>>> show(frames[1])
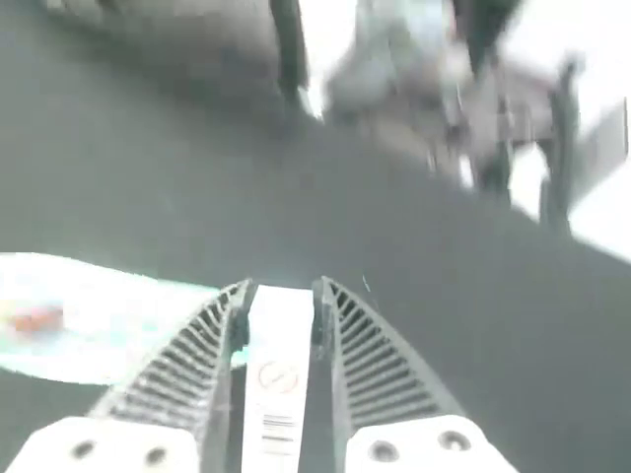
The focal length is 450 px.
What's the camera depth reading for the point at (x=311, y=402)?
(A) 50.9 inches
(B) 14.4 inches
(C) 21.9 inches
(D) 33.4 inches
(B)
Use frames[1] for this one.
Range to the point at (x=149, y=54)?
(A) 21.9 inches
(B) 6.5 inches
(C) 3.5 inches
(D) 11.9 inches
(A)
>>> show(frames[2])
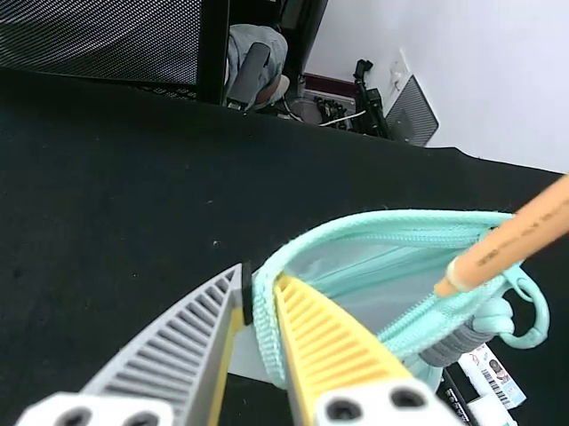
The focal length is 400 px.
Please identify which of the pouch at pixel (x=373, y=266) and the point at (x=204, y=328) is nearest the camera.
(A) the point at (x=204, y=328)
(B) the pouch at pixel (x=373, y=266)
(A)
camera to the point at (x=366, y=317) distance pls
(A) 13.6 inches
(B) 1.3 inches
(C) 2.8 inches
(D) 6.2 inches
(D)
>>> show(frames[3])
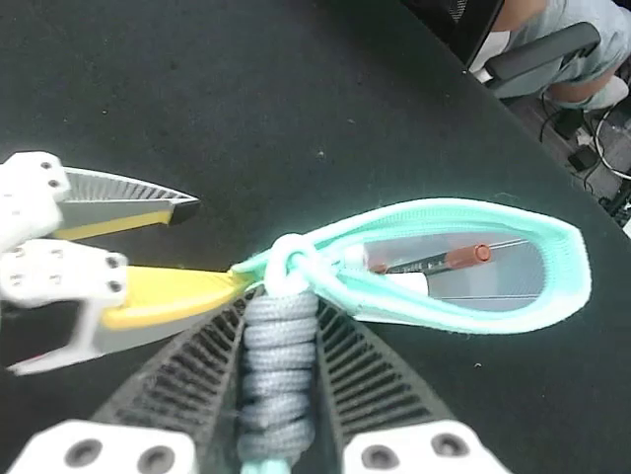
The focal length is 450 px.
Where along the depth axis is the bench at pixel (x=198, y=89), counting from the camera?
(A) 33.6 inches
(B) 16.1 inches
(B)
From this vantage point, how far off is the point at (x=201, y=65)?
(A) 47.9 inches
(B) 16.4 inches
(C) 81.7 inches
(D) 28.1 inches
(B)
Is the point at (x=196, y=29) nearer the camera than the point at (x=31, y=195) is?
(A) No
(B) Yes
(A)
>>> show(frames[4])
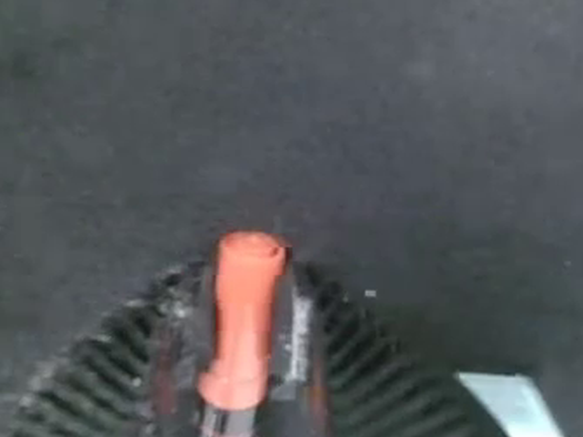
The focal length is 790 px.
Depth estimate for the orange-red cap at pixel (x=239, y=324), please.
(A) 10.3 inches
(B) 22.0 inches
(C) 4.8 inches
(C)
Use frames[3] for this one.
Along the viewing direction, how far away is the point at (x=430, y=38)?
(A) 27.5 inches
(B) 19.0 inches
(B)
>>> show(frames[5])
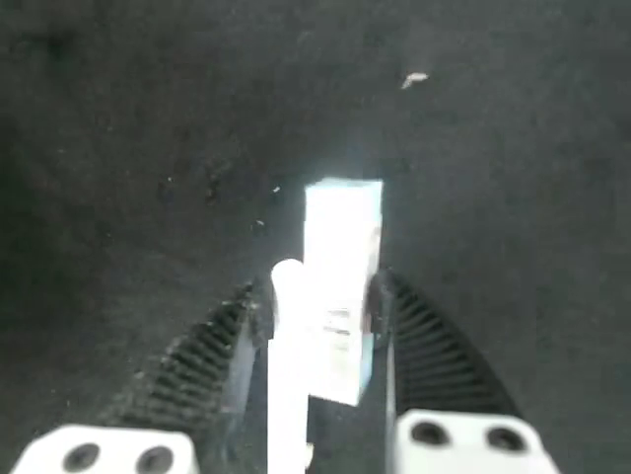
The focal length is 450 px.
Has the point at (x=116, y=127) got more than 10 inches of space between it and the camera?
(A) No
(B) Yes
(A)
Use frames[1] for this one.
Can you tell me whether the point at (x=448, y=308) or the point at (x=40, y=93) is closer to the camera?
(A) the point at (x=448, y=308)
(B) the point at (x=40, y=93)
(A)
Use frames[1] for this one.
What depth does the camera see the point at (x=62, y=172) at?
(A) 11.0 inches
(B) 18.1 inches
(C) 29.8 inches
(B)
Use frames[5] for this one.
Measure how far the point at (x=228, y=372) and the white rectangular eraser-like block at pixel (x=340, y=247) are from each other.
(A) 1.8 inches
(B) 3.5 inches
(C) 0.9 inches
(A)
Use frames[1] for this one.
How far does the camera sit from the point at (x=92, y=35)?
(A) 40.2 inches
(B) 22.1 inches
(B)
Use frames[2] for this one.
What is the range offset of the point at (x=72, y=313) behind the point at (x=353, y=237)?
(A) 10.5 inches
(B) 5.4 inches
(B)
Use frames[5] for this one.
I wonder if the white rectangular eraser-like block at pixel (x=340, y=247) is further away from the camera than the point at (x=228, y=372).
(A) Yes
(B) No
(A)
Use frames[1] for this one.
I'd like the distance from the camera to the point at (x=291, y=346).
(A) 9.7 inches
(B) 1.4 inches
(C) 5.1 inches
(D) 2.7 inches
(C)
